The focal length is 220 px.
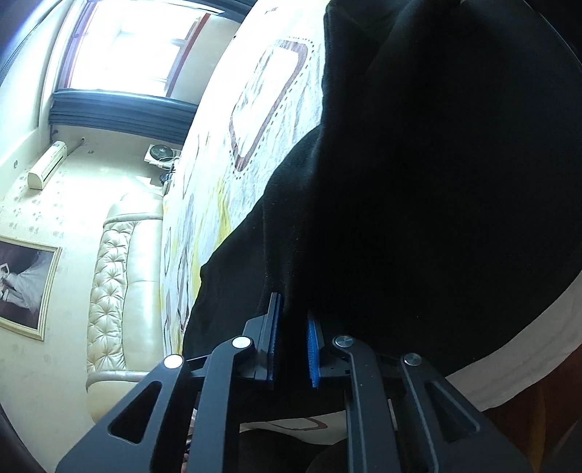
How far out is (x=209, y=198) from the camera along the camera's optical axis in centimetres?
41.0

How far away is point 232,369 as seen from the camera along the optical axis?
0.062 meters

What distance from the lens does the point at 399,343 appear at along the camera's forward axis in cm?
9.4

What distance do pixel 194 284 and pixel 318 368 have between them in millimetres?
449

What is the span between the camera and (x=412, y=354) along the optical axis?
66 mm

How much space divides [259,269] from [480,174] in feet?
0.559

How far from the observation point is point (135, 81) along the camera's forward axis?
1778 millimetres

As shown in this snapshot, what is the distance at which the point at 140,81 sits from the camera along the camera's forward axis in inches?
71.64

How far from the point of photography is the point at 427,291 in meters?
0.089

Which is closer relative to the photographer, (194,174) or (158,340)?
(194,174)

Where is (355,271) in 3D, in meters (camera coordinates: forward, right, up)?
(0.109, 0.031, -0.015)

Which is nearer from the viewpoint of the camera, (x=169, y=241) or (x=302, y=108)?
(x=302, y=108)

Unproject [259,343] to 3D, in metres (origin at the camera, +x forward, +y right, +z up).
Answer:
(0.079, -0.013, -0.039)

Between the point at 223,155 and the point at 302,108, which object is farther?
the point at 223,155

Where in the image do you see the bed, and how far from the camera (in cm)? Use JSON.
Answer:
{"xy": [254, 120], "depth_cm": 27.0}

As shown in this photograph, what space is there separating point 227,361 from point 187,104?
3127 millimetres

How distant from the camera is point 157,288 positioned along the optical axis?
122.7 centimetres

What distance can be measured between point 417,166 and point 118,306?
1.554 meters
